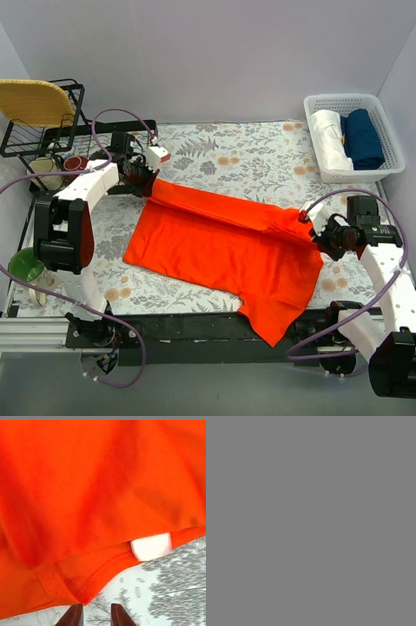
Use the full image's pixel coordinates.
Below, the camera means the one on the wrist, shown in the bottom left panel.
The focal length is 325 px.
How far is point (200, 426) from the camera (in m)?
0.19
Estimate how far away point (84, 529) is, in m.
0.21
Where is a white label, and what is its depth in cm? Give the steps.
Position in the image: (151, 546)
Edges: (132, 552), (170, 544)
Apparent span = √((170 − 132)² + (552 − 544)²) = 39 px
Physical span ≈ 2.6 cm
Depth = focal length × physical span ÷ apparent span = 325 × 2.6 ÷ 39 = 21.7 cm
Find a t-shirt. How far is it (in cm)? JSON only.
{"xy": [41, 465], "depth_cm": 19.9}
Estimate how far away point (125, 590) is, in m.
0.24
